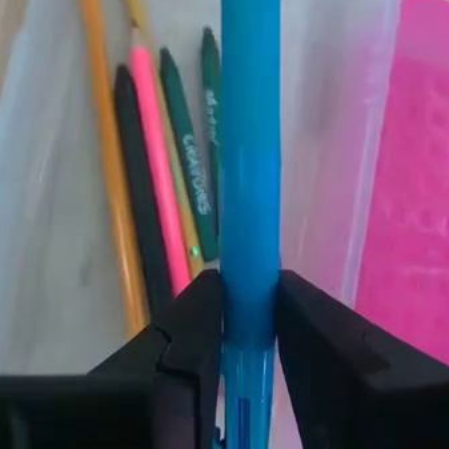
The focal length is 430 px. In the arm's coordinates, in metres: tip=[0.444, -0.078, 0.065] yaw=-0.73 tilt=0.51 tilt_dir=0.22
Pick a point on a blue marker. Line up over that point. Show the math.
Blue marker: at (251, 143)
Going straight down, the gripper lands at: (246, 286)
Offset right in the image ≈ -0.007 m
Offset up in the image ≈ 0.032 m
Image right, in the arm's axes = (cos(yaw), sin(yaw)) = (cos(-0.73), sin(-0.73)) = (0.745, -0.667)
Image up, in the arm's axes = (-sin(yaw), cos(yaw)) = (0.667, 0.745)
Move = offset right × image right + offset up × image up = -0.007 × (0.745, -0.667) + 0.032 × (0.667, 0.745) = (0.016, 0.029) m
New position = tip + move = (0.444, -0.078) + (0.016, 0.029) = (0.460, -0.049) m
Distance to move = √(0.016² + 0.029²) = 0.033 m
Lined up before the move (within 0.02 m)? 0.033 ≥ 0.02, so no
